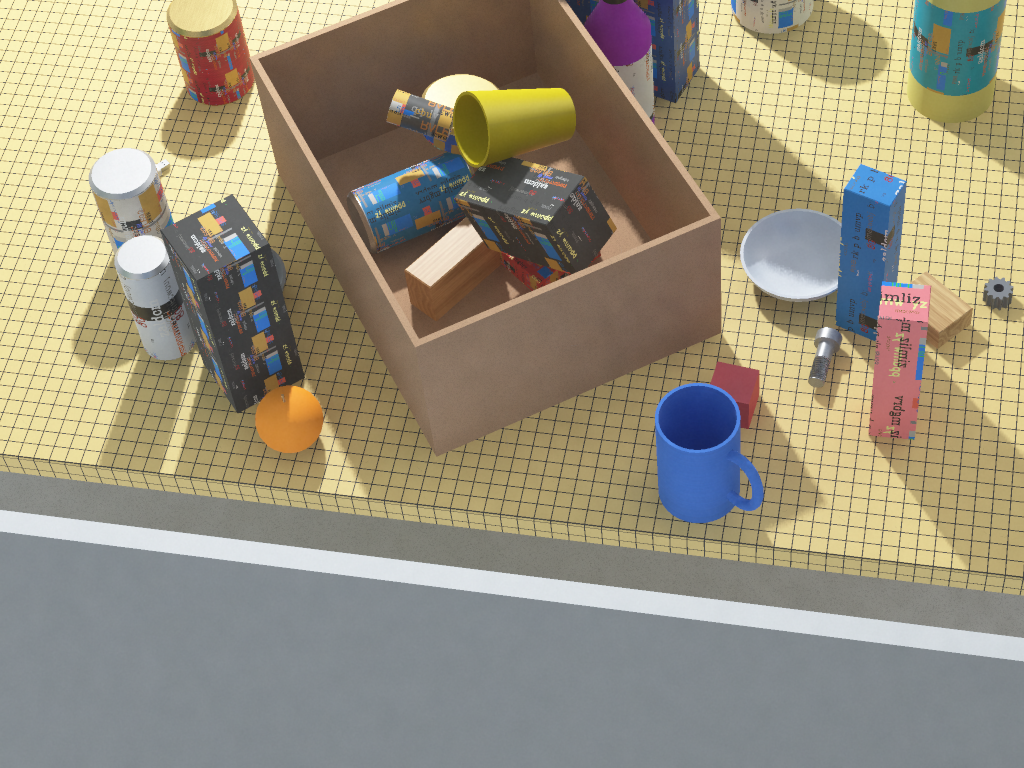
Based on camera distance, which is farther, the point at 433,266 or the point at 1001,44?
the point at 1001,44

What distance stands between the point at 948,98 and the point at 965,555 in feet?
1.689

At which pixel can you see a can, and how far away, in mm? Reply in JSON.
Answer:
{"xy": [211, 49], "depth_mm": 2271}

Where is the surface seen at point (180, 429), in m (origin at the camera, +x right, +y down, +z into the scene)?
(-0.314, 0.043, 2.098)

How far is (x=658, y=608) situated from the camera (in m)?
1.715

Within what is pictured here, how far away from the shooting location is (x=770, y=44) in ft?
7.647

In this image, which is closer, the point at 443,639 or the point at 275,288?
the point at 443,639

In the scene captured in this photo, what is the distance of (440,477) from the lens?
6.701ft

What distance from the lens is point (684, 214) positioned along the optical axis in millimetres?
2050

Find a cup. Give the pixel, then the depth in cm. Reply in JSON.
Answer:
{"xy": [510, 122], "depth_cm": 205.2}

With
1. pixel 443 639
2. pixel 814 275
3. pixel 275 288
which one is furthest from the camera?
pixel 814 275

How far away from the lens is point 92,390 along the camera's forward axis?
2.134 metres

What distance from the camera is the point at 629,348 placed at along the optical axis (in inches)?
81.30

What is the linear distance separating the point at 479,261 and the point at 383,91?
0.229 m

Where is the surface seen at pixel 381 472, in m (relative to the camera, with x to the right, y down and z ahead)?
(-0.121, 0.082, 2.051)

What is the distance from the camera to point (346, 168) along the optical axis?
7.455 feet

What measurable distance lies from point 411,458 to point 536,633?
33.3cm

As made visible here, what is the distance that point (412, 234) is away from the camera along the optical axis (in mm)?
2179

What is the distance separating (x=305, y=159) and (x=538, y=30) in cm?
32.7
